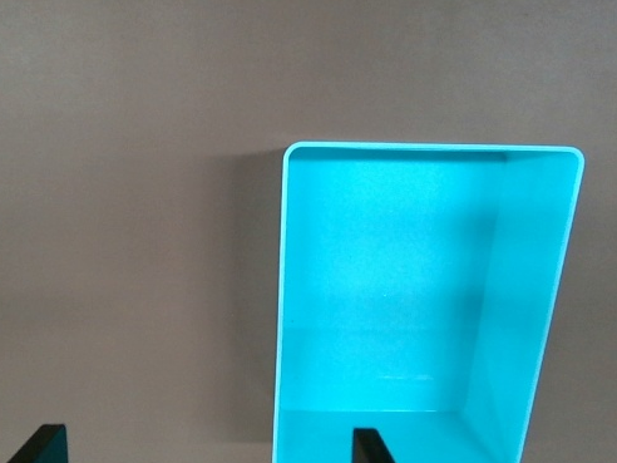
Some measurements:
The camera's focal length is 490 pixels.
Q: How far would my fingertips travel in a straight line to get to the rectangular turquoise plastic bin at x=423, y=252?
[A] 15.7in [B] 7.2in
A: A
